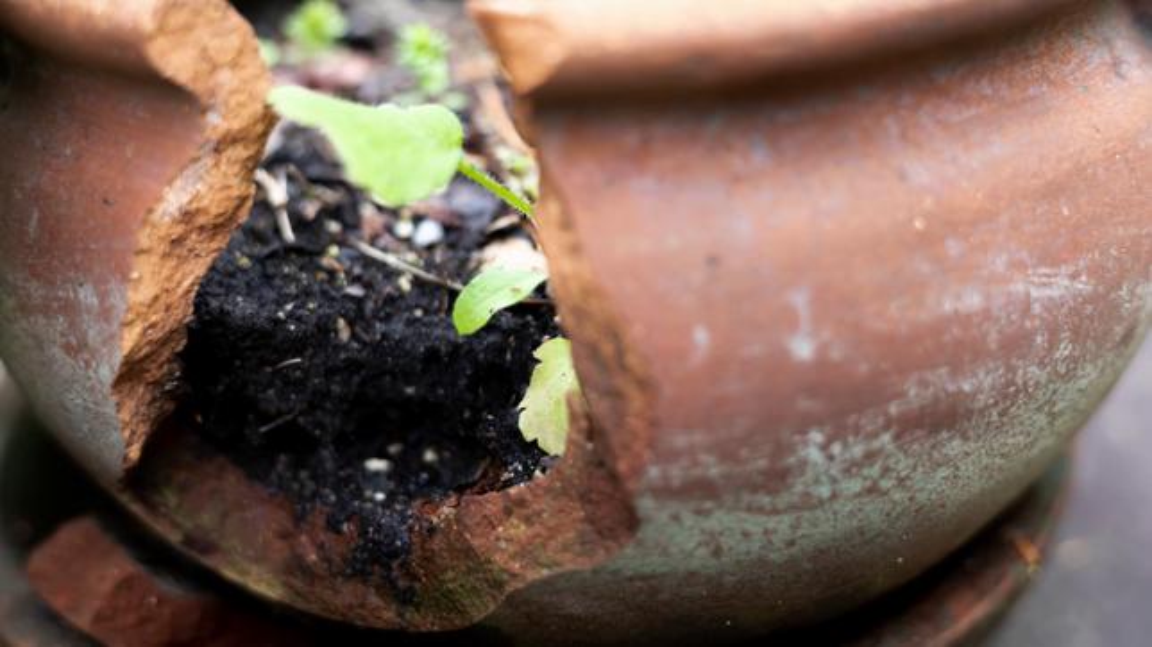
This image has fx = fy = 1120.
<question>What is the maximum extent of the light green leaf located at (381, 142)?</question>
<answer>3.5 centimetres</answer>
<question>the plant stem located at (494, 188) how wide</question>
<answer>0.2 centimetres</answer>
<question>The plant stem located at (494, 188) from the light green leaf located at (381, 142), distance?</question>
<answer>4.4 centimetres</answer>
